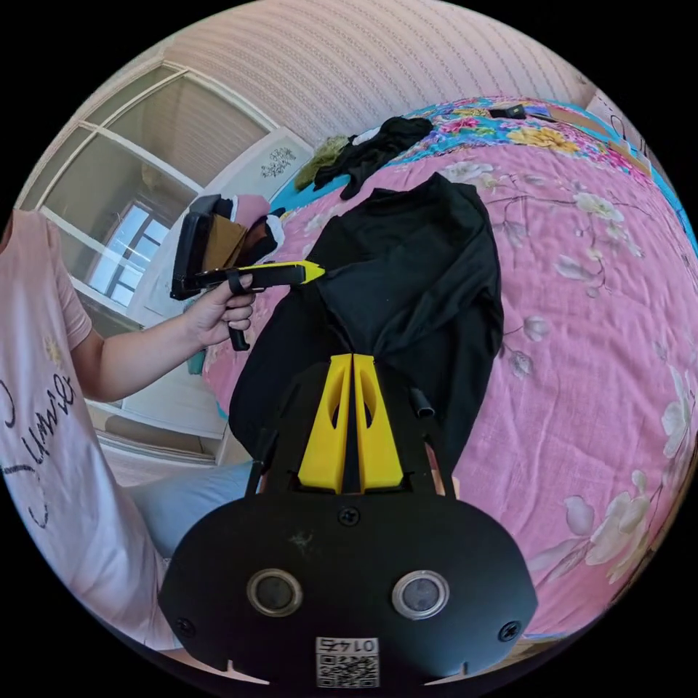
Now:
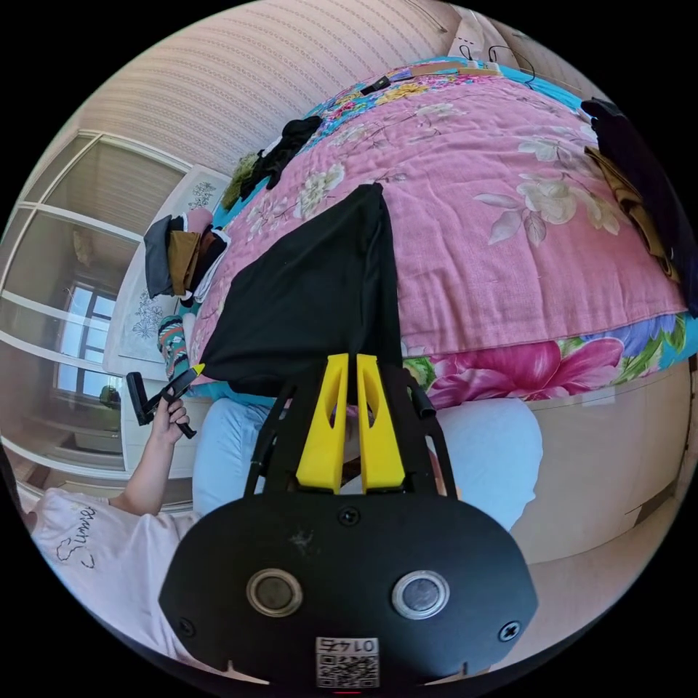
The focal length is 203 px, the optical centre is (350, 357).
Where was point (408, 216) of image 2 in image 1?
[487, 467]
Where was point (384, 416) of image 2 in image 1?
moved
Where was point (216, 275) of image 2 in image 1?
hidden
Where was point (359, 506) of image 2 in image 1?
on the gripper
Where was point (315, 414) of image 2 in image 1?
moved
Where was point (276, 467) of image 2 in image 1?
on the gripper
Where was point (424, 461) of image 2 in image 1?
on the gripper
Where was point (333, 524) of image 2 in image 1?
on the gripper
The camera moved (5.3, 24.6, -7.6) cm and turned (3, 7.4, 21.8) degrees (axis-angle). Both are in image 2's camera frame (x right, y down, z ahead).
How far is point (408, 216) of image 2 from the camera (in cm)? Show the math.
Same point in image 1: (487, 467)
Lens distortion: too large to triangulate
Estimated depth: about 23.0 cm
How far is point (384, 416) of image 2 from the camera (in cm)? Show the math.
Same point in image 1: it moved, so can't triangulate
Estimated depth: about 7.8 cm
